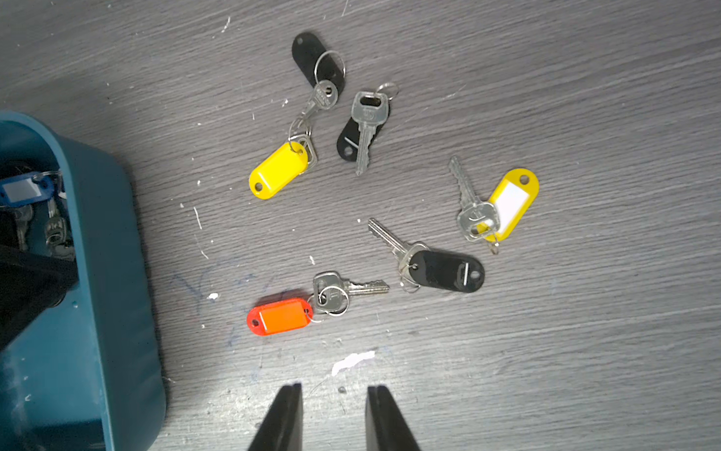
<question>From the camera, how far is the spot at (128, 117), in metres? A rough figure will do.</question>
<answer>0.25 metres</answer>
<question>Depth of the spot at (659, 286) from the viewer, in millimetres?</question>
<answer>216 millimetres</answer>
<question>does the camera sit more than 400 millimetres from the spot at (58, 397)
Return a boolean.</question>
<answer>false</answer>
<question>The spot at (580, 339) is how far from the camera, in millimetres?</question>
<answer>222 millimetres</answer>
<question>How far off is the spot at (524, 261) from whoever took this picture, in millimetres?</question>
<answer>224 millimetres</answer>
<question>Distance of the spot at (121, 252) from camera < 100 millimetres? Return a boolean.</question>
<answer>false</answer>
